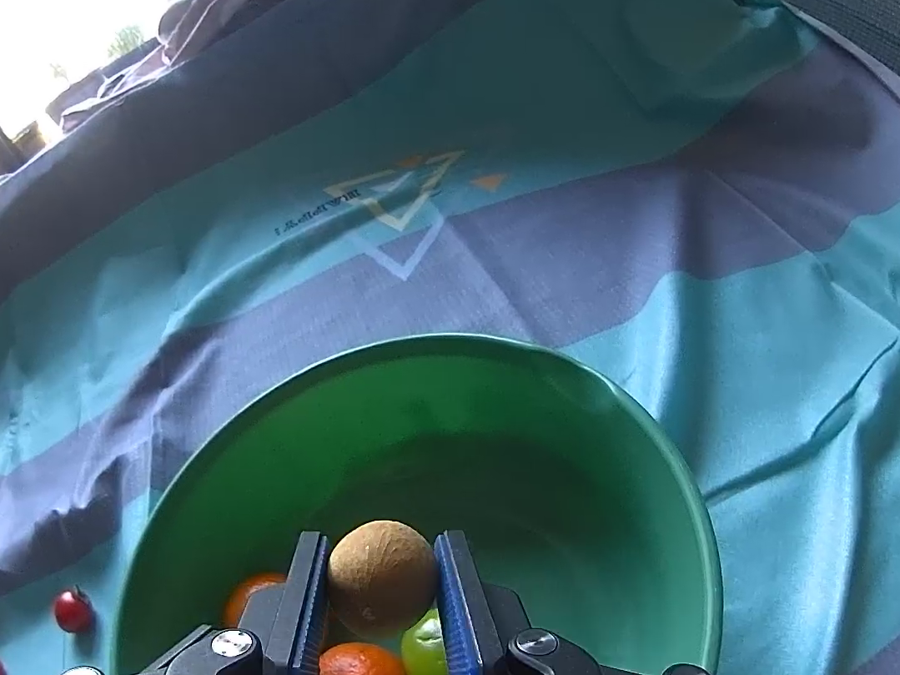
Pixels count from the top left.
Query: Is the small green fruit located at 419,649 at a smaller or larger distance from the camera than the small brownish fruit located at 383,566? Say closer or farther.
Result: farther
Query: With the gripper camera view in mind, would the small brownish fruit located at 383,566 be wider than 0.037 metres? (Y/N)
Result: N
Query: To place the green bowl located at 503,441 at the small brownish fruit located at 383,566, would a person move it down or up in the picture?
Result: down
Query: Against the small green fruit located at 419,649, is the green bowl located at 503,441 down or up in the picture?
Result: up
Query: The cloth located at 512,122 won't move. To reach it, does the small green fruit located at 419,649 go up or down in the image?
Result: up
